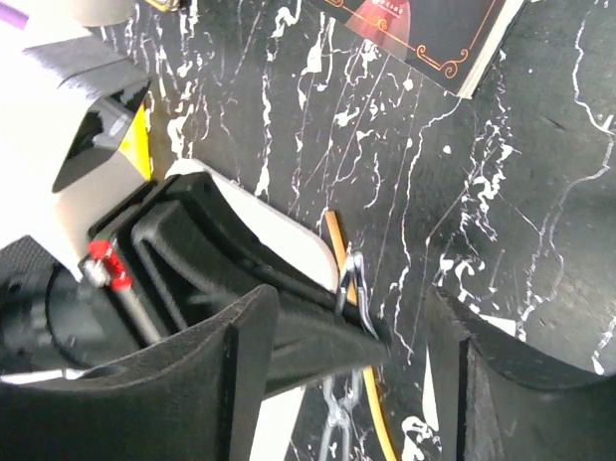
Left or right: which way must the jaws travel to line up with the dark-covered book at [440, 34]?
Hmm, right.
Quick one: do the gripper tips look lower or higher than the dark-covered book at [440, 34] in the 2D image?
The gripper tips are lower in the 2D image.
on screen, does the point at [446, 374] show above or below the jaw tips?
The point at [446, 374] appears below the jaw tips in the photo.
